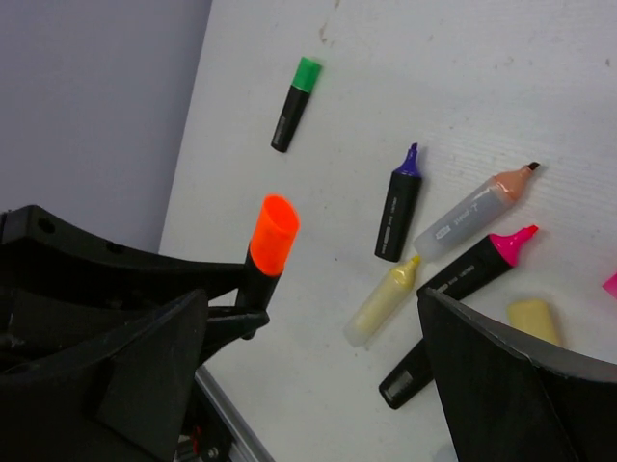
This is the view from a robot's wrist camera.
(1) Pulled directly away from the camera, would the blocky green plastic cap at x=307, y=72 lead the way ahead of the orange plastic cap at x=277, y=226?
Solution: yes
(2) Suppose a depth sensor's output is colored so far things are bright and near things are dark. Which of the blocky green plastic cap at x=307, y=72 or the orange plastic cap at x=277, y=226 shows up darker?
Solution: the orange plastic cap
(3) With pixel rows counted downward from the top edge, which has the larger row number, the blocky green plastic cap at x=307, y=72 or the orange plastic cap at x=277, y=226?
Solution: the orange plastic cap
